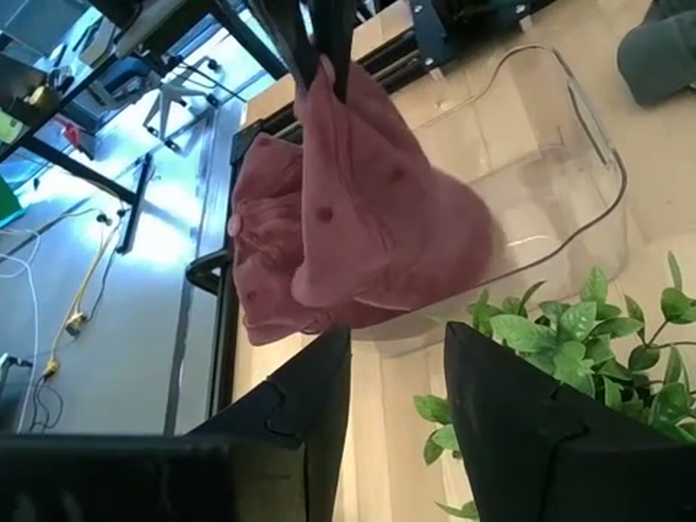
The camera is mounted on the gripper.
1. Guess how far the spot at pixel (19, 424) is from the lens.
Around 285 centimetres.
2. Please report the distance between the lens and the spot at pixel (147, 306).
Around 260 centimetres.
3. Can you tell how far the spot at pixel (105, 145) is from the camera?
Around 416 centimetres.
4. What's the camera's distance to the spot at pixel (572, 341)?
Around 21 centimetres.
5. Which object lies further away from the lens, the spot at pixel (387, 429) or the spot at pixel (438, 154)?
The spot at pixel (438, 154).
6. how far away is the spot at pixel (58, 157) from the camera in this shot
Around 296 centimetres.
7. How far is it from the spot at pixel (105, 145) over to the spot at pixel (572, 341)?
Around 466 centimetres.
